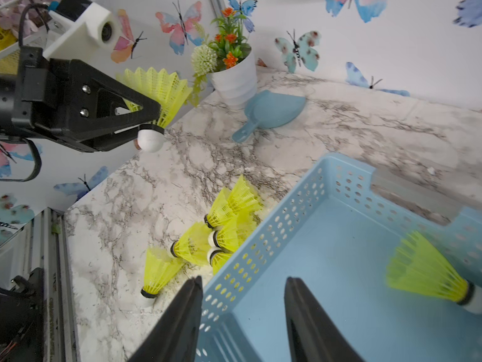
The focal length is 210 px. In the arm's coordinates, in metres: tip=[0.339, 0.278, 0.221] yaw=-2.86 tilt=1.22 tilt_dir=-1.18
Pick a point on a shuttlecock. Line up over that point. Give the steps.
Shuttlecock: at (160, 86)
Going straight down, the gripper lands at: (293, 346)
Gap right in the image ≈ -0.074 m
Gap up in the image ≈ 0.173 m
Image right, in the arm's axes = (cos(yaw), sin(yaw)) = (cos(-2.86), sin(-2.86)) = (-0.961, -0.278)
Image up, in the arm's axes = (-sin(yaw), cos(yaw)) = (0.278, -0.961)
Move = gap right × image right + gap up × image up = -0.074 × (-0.961, -0.278) + 0.173 × (0.278, -0.961) = (0.119, -0.146) m
Target = tip + move = (0.339, 0.278) + (0.119, -0.146) = (0.458, 0.132) m
Length of the move = √(0.119² + (-0.146)²) = 0.188 m
Lined up to begin with (within 0.02 m)? 0.188 ≥ 0.02, so no
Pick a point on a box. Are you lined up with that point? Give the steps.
Box: at (292, 198)
Going straight down, the gripper lands at: (293, 346)
Gap right in the image ≈ 0.033 m
Gap up in the image ≈ 0.142 m
Image right, in the arm's axes = (cos(yaw), sin(yaw)) = (cos(-2.86), sin(-2.86)) = (-0.961, -0.278)
Image up, in the arm's axes = (-sin(yaw), cos(yaw)) = (0.278, -0.961)
Move = gap right × image right + gap up × image up = 0.033 × (-0.961, -0.278) + 0.142 × (0.278, -0.961) = (0.008, -0.146) m
Target = tip + move = (0.339, 0.278) + (0.008, -0.146) = (0.347, 0.132) m
Length of the move = √(0.008² + (-0.146)²) = 0.146 m
Lined up (within 0.02 m)? 0.146 ≥ 0.02, so no
